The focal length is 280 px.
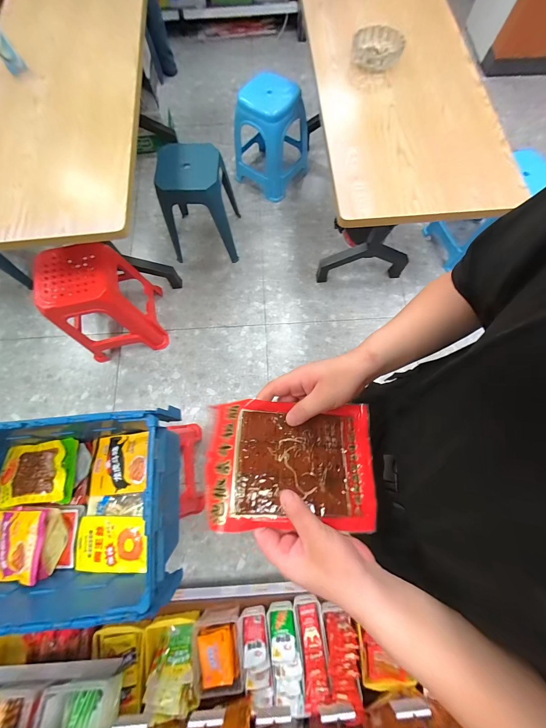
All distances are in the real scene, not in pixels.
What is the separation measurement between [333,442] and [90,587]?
73.6cm

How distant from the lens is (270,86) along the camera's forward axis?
135.5 centimetres

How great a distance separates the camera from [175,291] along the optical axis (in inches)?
63.67

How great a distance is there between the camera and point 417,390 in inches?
14.24

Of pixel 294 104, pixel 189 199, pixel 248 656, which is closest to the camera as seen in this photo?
pixel 248 656

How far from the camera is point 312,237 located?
1727mm

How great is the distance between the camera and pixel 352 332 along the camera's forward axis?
1514 mm

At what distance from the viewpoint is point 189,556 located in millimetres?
1250

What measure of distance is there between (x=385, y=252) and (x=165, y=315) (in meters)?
1.248

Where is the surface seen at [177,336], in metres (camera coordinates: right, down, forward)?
(-0.525, -0.151, 1.519)

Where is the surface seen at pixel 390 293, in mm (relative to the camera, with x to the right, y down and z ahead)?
(676, -404, 1595)

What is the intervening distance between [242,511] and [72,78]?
1.654 metres

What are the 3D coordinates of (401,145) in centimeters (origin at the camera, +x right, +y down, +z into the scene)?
(43.4, -73.9, 93.3)

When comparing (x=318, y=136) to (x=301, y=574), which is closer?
(x=301, y=574)

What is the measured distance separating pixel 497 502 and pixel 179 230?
6.256ft

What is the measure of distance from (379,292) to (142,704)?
1973 mm

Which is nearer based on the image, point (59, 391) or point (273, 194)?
point (59, 391)

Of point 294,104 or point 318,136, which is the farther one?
point 318,136

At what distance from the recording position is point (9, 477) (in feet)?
2.683

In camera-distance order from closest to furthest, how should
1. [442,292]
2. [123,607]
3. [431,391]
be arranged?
[431,391] → [442,292] → [123,607]

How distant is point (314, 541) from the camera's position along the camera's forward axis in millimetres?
293

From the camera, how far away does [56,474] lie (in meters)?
0.785

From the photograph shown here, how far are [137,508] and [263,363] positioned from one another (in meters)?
0.891
